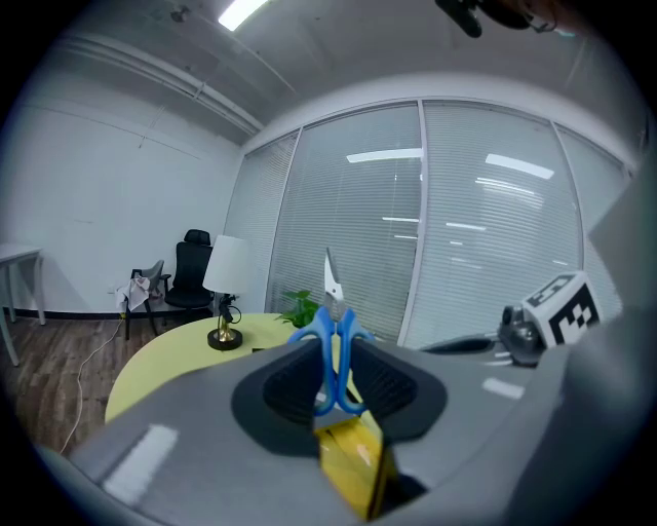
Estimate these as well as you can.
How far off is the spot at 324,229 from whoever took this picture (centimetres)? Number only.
104.3
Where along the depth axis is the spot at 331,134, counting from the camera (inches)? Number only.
42.9
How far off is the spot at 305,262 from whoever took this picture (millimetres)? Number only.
1102
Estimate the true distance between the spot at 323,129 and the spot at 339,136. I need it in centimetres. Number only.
22.2
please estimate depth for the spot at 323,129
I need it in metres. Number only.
1.132
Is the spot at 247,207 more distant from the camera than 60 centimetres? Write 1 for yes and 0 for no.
1
